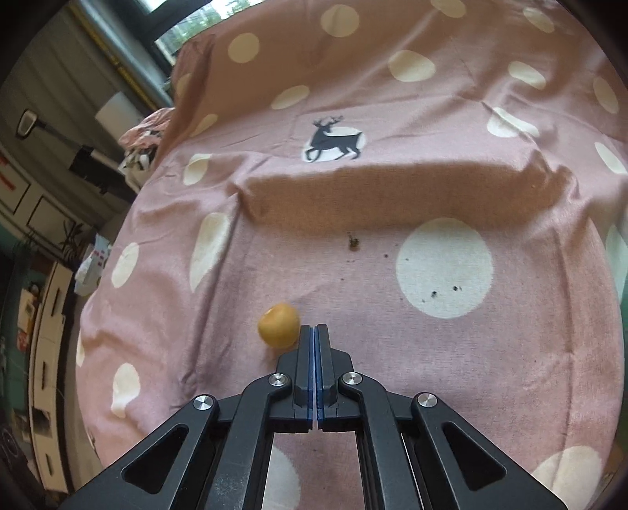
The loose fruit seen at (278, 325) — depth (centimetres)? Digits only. 14.0
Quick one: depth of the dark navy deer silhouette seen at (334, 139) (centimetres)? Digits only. 23.5
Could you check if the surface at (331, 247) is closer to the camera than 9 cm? no
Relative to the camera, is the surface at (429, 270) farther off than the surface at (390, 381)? yes
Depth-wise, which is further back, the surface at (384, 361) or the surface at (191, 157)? surface at (191, 157)
